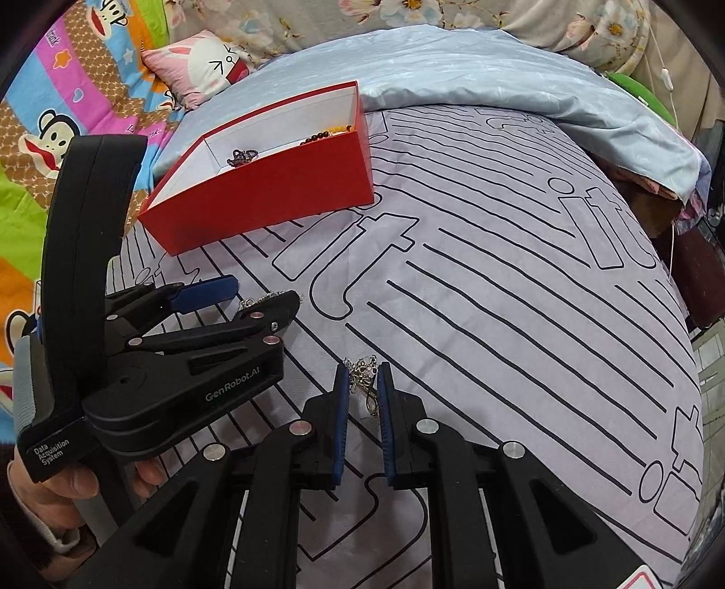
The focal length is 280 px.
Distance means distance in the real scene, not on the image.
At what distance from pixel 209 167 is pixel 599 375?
471 mm

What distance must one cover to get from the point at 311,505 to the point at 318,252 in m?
0.167

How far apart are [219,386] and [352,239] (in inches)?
5.64

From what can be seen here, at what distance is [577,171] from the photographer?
19.8 centimetres

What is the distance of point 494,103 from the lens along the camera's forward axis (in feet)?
0.943

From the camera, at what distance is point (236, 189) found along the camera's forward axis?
19.4cm

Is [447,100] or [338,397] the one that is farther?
[447,100]

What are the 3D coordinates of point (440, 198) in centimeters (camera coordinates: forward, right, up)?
(20.7, 6.1, 8.5)

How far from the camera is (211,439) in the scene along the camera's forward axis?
0.146m

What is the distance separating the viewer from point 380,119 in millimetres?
310

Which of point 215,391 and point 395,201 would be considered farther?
point 395,201

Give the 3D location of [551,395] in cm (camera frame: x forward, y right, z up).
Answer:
(11.8, 9.9, -4.7)

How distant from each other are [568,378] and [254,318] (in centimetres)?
16.6

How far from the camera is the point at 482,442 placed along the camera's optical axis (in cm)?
11.7

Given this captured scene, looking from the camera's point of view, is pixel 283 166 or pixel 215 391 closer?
pixel 215 391

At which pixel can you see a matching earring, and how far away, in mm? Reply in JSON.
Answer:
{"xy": [365, 376], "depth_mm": 128}

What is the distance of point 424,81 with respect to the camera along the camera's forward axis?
1.004 ft

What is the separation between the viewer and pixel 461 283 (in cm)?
16.4
